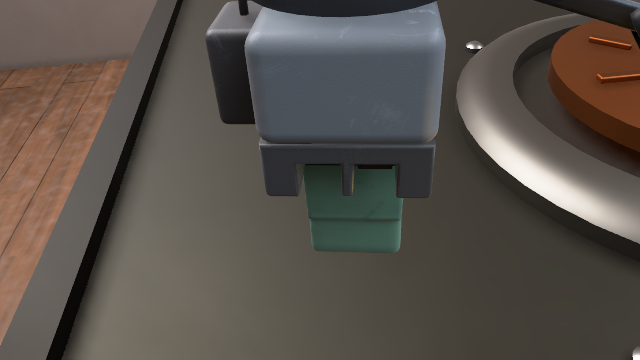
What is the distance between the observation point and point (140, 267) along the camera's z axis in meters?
0.376

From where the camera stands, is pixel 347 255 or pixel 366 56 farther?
pixel 347 255

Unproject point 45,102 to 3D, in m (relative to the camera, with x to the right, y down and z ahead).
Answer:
(-1.129, -0.319, 2.213)

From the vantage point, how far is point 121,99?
0.547m

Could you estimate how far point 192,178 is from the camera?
0.458m

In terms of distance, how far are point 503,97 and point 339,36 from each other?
1.225 ft

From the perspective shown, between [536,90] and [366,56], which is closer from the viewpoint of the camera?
[366,56]

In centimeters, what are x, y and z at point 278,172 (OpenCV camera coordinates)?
(-1.3, -0.2, 16.6)

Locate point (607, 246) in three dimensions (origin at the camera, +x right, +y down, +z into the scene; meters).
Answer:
(0.193, 0.045, 0.362)

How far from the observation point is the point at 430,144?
0.156 metres

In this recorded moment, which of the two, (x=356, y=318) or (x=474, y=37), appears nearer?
(x=356, y=318)

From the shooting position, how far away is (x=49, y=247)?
37.5cm

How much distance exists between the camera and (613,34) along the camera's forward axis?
52.4 centimetres

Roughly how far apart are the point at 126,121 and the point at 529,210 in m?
0.365

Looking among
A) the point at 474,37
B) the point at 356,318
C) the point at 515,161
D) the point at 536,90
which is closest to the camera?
the point at 356,318

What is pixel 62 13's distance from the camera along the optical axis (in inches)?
93.40

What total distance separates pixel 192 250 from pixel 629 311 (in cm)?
28.6

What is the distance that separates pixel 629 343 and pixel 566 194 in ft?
0.359

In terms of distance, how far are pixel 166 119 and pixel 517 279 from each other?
1.196 feet

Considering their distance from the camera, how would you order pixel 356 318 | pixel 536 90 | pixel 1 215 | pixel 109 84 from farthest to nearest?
1. pixel 109 84
2. pixel 1 215
3. pixel 536 90
4. pixel 356 318

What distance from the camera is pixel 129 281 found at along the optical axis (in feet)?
1.202

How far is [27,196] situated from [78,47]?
3.382 feet

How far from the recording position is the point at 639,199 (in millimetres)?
358
